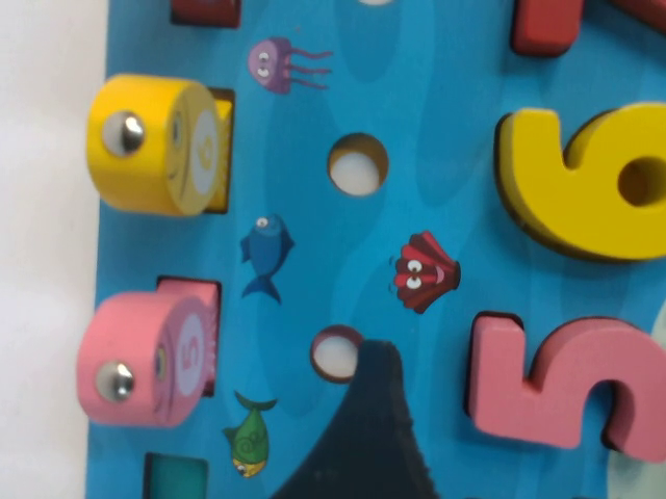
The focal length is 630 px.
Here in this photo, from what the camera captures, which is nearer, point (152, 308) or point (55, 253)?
point (152, 308)

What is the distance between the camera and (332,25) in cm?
11.9

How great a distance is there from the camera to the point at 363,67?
0.392 ft

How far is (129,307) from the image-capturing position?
103mm

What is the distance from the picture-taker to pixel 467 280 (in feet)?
0.399

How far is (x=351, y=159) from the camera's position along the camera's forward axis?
125 mm

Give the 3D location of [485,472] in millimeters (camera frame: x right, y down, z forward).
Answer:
(29, 42, 125)

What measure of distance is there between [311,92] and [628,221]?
2.43 inches

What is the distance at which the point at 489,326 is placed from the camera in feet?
0.382

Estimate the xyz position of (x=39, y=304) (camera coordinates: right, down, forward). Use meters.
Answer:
(-0.064, 0.010, 0.137)

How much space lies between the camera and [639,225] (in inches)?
4.35

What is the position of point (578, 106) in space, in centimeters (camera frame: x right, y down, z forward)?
(4.4, -2.7, 11.7)

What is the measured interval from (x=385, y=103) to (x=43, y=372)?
0.093 metres

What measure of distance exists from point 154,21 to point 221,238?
4.4cm

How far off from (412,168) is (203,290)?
0.047 meters

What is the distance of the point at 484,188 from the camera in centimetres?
12.0

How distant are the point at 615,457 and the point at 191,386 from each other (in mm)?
81

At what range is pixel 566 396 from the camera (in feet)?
0.375

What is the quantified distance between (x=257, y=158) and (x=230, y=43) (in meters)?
0.022
